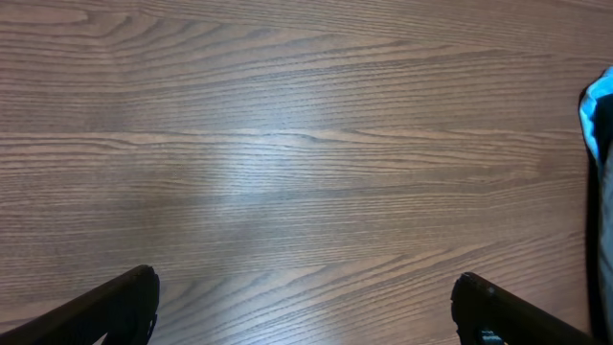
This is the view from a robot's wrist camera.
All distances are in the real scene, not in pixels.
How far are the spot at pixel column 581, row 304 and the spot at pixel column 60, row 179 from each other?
Approximately 73.7cm
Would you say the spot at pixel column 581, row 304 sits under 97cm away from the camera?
Yes
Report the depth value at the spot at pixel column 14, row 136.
Approximately 29.2cm
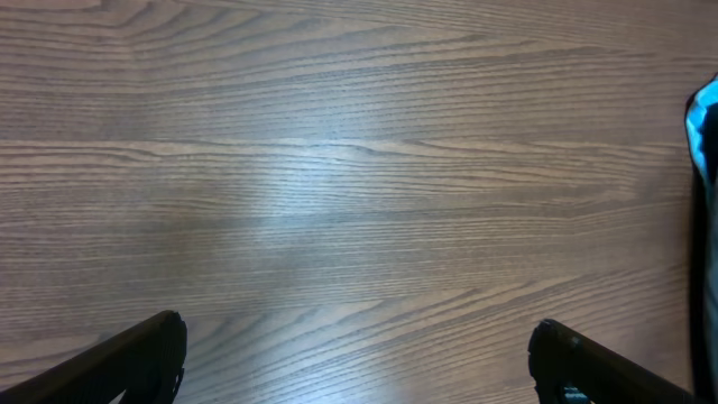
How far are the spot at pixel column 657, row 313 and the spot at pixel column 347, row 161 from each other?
Approximately 46.9cm
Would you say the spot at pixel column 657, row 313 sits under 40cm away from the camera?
No
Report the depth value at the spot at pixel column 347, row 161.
Approximately 36.4cm
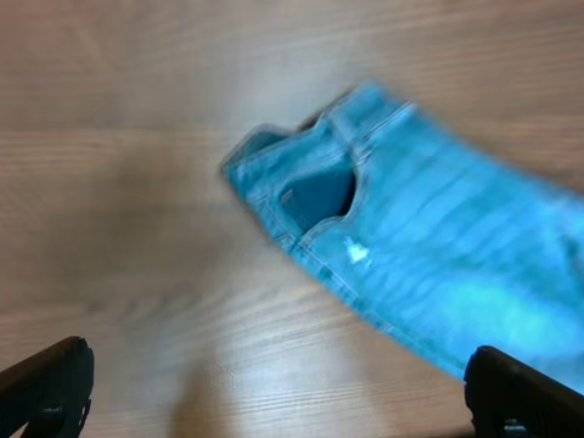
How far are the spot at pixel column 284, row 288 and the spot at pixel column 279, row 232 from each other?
Approximately 7.2cm
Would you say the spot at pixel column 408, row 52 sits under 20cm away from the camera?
No
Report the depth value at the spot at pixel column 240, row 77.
Approximately 37.1cm
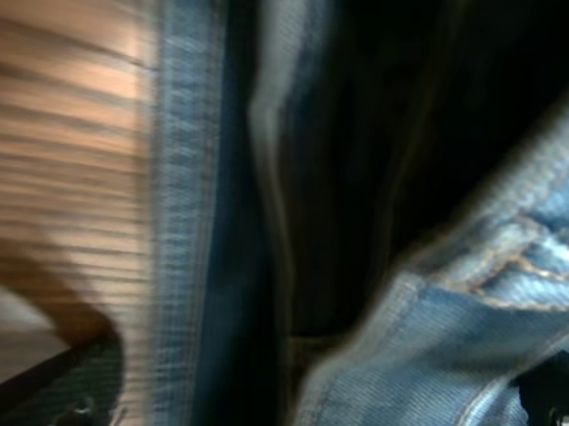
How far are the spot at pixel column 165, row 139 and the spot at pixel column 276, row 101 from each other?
Approximately 2.3cm
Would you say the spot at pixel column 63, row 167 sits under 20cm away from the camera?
Yes
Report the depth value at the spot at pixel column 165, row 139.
Approximately 8.5cm
